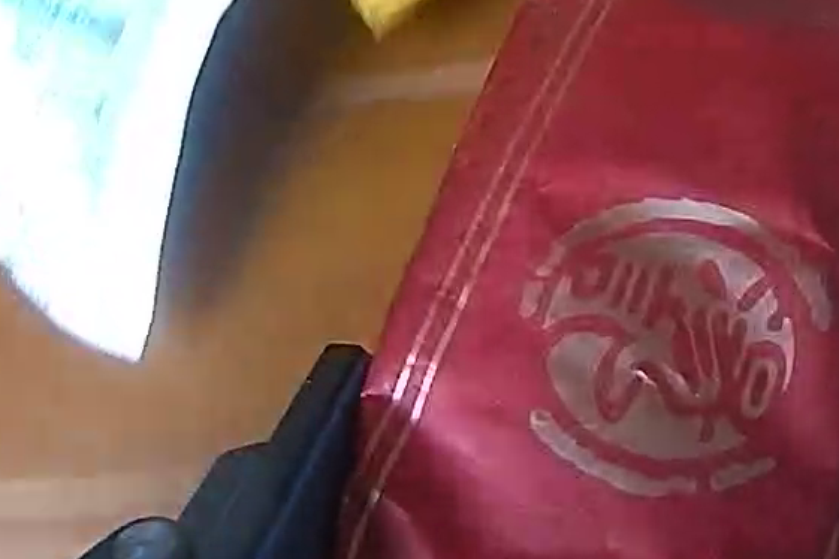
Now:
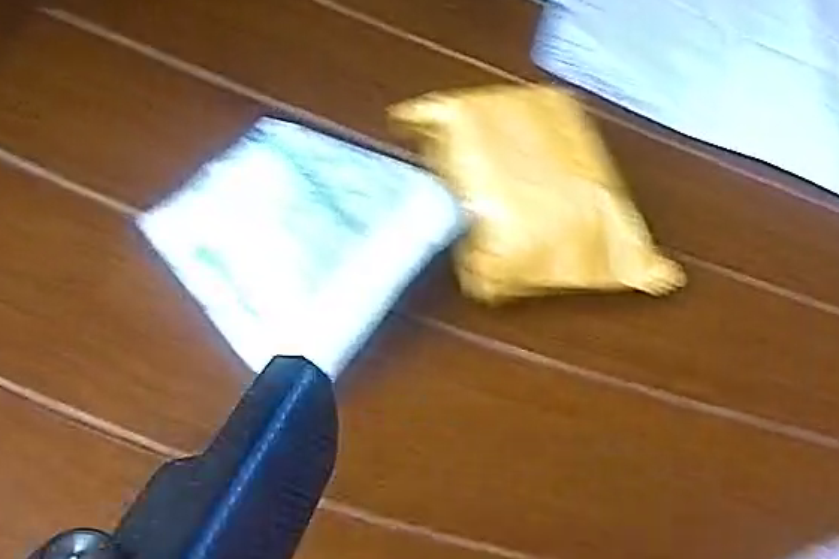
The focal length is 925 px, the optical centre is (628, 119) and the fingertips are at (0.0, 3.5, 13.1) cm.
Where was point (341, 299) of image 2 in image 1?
[142, 153]
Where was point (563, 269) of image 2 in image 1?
out of view
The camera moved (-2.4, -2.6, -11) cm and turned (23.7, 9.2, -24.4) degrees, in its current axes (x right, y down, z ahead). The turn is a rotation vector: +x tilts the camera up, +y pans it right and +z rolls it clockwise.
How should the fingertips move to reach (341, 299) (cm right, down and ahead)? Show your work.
Same point in image 1: (142, 153)
Lens distortion: large, but it mostly cancels out here
Without the rotation = (142, 153) rotated by (-23.7, -9.2, 24.4) degrees = (-153, 291)
Disparity in x = -153 - 341 = -494 px
Pixels from centre = -153 - 628 = -781 px
Depth = (focal length * move right - pixels from centre * move ahead) / disparity = (925 * (-2.4) - (-781) * (-11)) / (-494) = (-2220 - 8591) / (-494) = -10811 / (-494) = 21.9 cm
Right of the camera ~ -7.1 cm
Down from the camera ~ 4.5 cm
From the fingertips = (right, down, depth) - fingertips = (-7.1, 4.5, 21.9) - (0.0, 3.5, 13.1) = (-7.1, 1.0, 8.8) cm
Would closing now pinch that exact spot? no
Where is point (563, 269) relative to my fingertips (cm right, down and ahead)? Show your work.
Same point in image 1: out of view, so can't triangulate
Depth by eye ~ 26.6 cm
Right of the camera = (x - centre x) * depth / focal length = (563 - 628) * 26.6 / 925 = -1.9 cm
Down from the camera = (y - centre y) * depth / focal length = (269 - 119) * 26.6 / 925 = 4.3 cm
From the fingertips = (right, down, depth) - fingertips = (-1.9, 4.3, 26.6) - (0.0, 3.5, 13.1) = (-1.9, 0.8, 13.5) cm
Would closing now pinch that exact spot? no
